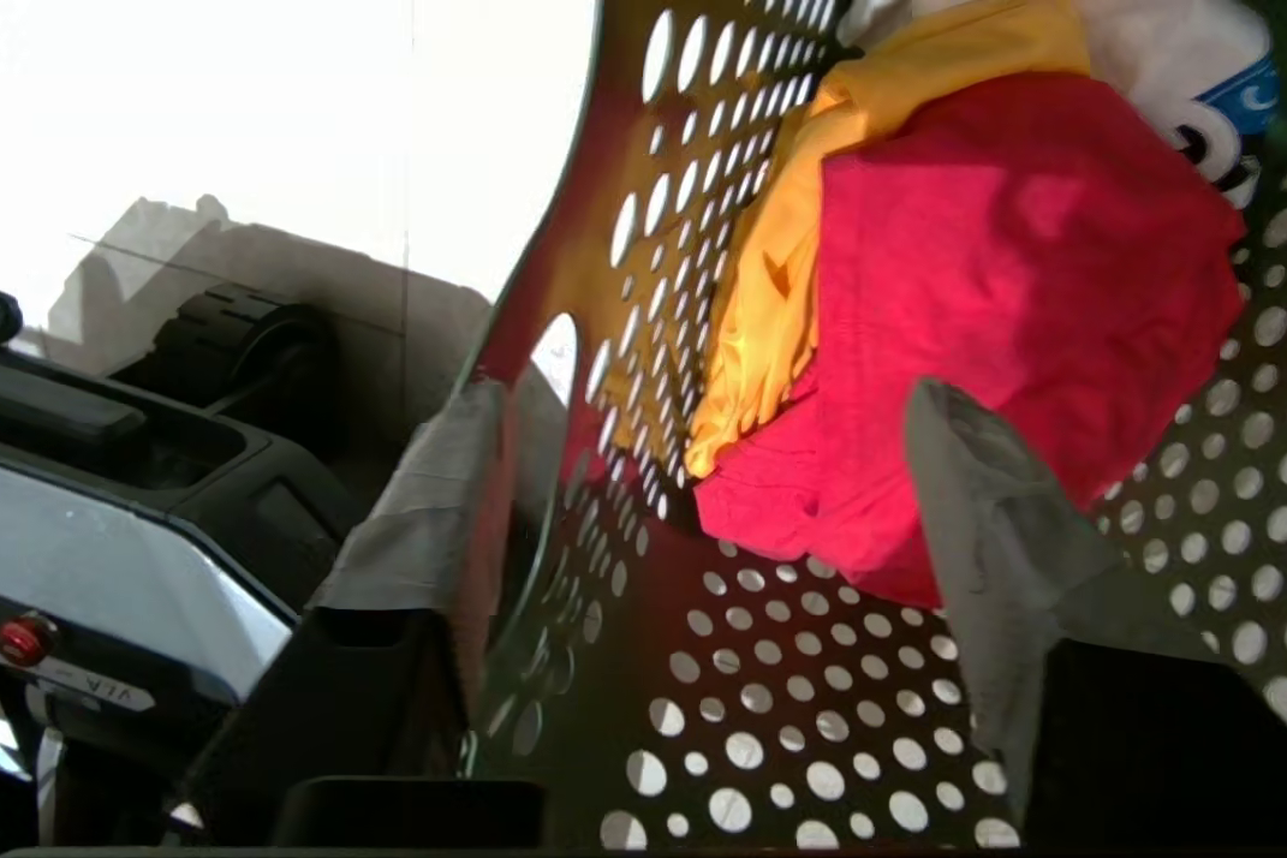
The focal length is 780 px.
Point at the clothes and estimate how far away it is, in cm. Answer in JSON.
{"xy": [955, 301], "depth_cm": 32.8}
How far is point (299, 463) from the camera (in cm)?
40.7
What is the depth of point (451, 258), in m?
0.512
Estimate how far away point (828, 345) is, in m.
0.343
